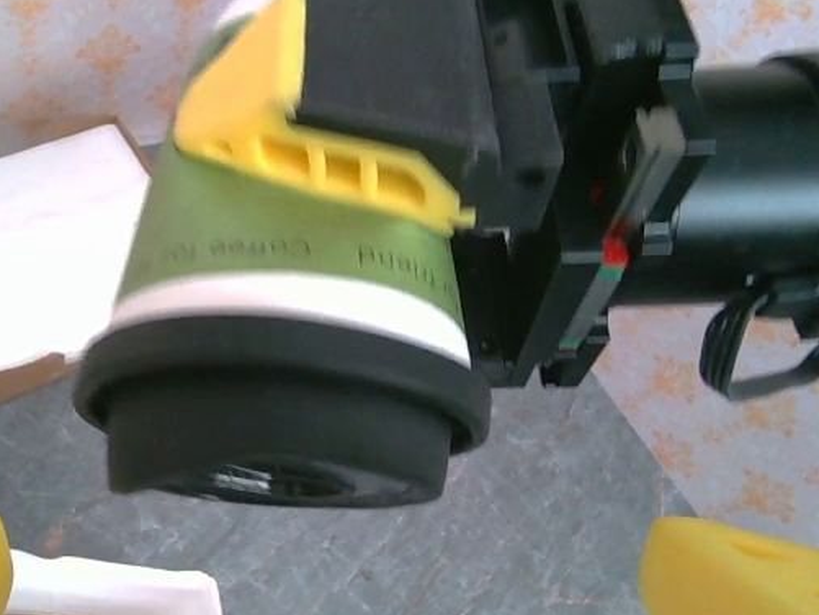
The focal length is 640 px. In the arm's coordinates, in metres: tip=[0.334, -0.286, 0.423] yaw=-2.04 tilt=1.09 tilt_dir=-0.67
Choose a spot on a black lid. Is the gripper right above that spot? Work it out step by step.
Black lid: at (283, 404)
Where the gripper would land: below the picture
Gap right in the picture: about -0.007 m
Gap up in the picture: about 0.022 m
Picture right, in the arm's axes = (cos(yaw), sin(yaw)) = (cos(-2.04), sin(-2.04)) = (-0.452, -0.892)
Picture up, in the arm's axes = (-sin(yaw), cos(yaw)) = (0.892, -0.452)
Move = gap right * picture right + gap up * picture up = -0.007 * (-0.452, -0.892) + 0.022 * (0.892, -0.452) = (0.023, -0.004) m
New position = tip + move = (0.334, -0.286) + (0.023, -0.004) = (0.357, -0.290) m
Distance to move = sqrt(0.023^2 + (-0.004)^2) = 0.023 m
Lined up (within 0.02 m)? 0.023 >= 0.02, so no
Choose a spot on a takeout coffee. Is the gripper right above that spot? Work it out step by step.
Takeout coffee: at (293, 291)
Where the gripper would land: below the picture
Gap right in the picture: about -0.007 m
Gap up in the picture: about 0.039 m
Picture right, in the arm's axes = (cos(yaw), sin(yaw)) = (cos(-2.04), sin(-2.04)) = (-0.452, -0.892)
Picture up, in the arm's axes = (-sin(yaw), cos(yaw)) = (0.892, -0.452)
Move = gap right * picture right + gap up * picture up = -0.007 * (-0.452, -0.892) + 0.039 * (0.892, -0.452) = (0.038, -0.011) m
New position = tip + move = (0.334, -0.286) + (0.038, -0.011) = (0.372, -0.297) m
Distance to move = sqrt(0.038^2 + (-0.011)^2) = 0.040 m
Lined up (within 0.02 m)? 0.040 >= 0.02, so no
